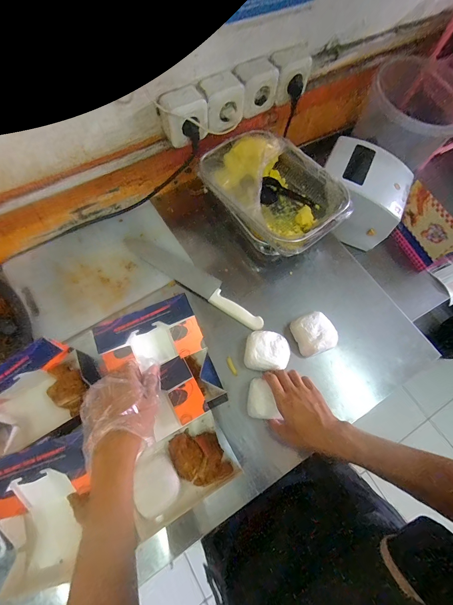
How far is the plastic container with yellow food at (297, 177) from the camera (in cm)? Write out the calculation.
Edges: (230, 138), (316, 243)
Real span ≈ 29.4 cm
Span in the image = √((316 − 230)² + (243 − 138)²) = 136 px
Focal length ≈ 290 px
Distance from the camera = focal length × real span ÷ span in the image = 290 × 29.4 ÷ 136 = 62.7 cm
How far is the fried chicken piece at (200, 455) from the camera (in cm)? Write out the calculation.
Edges: (182, 432), (210, 485)
Real span ≈ 10.2 cm
Span in the image = √((210 − 182)² + (485 − 432)²) = 60 px
Distance from the camera = focal length × real span ÷ span in the image = 290 × 10.2 ÷ 60 = 49.3 cm
